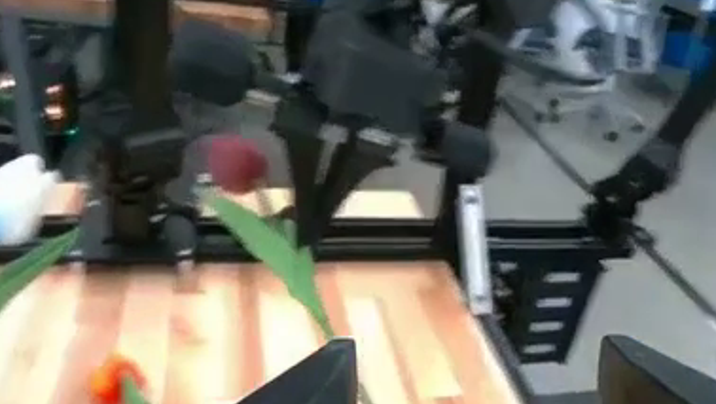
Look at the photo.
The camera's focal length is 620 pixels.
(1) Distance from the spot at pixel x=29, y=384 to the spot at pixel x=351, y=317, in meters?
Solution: Around 0.293 m
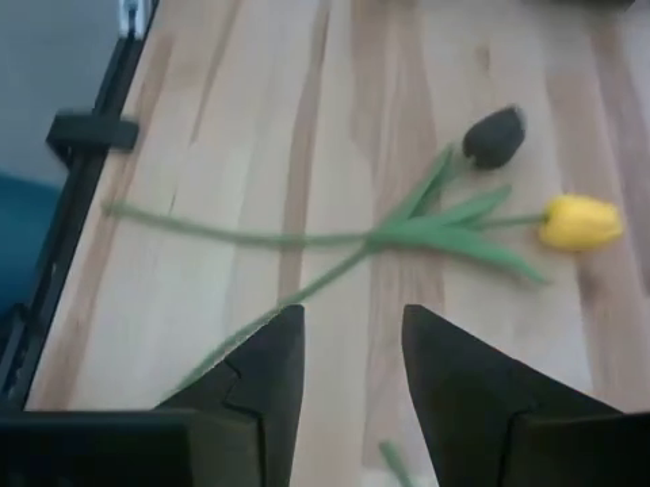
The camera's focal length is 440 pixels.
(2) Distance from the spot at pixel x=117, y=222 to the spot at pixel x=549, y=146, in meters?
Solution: Around 0.309 m
